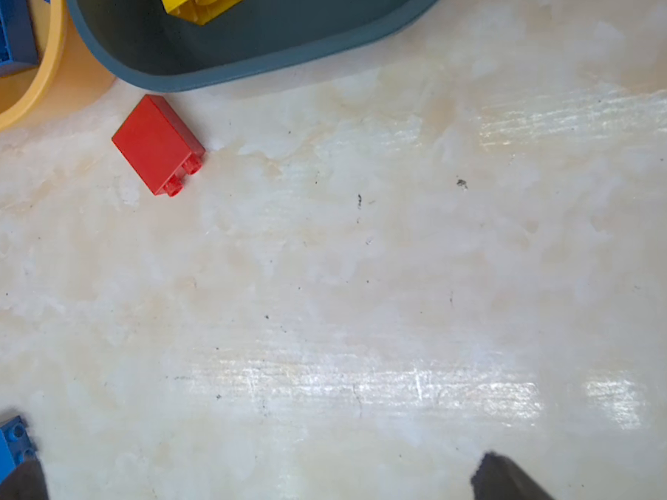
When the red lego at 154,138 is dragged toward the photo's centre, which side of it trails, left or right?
Left
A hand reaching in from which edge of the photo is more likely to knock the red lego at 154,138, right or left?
Left
